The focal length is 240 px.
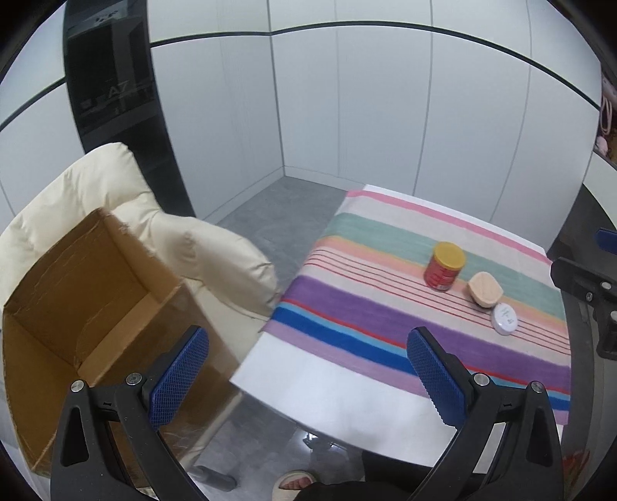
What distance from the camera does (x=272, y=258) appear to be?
3.467 ft

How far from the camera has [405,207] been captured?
1.653 ft

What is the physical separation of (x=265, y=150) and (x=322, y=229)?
2.161 feet

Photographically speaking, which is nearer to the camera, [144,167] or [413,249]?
[413,249]

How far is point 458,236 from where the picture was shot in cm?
43.0

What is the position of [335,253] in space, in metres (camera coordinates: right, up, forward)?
(0.050, 0.013, 0.412)

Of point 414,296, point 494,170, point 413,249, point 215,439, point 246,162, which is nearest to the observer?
point 414,296

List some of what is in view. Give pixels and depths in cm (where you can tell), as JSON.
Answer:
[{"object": "cream padded chair", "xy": [116, 181], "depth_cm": 38.1}, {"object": "slipper", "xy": [280, 493]}, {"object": "white tabletop", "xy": [328, 389], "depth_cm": 25.5}, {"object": "open cardboard box", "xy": [77, 293]}]

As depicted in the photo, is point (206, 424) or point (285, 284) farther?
point (285, 284)

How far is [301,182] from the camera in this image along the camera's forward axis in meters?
1.533

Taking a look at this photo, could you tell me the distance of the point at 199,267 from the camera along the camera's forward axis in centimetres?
39.2

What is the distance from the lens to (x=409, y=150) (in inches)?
40.54

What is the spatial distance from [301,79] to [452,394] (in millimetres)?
1454

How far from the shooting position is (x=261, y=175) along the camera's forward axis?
1.428 m

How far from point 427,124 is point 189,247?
111.2cm

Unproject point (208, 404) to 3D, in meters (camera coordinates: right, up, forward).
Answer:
(-0.124, -0.182, 0.241)

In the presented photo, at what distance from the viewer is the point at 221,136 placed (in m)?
1.037

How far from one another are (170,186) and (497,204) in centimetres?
159.9
